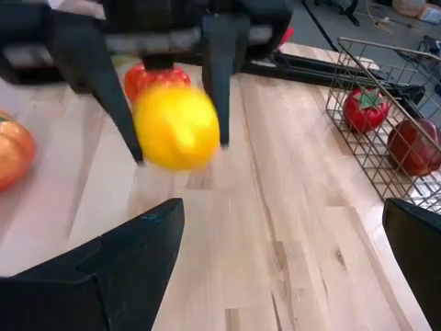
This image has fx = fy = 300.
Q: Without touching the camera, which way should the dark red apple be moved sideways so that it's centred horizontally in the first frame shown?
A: left
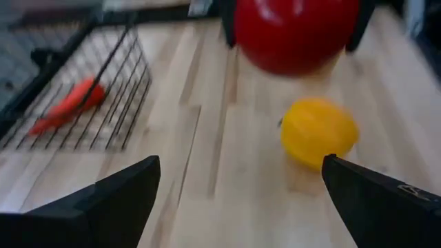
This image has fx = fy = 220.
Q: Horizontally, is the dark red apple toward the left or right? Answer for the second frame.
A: right
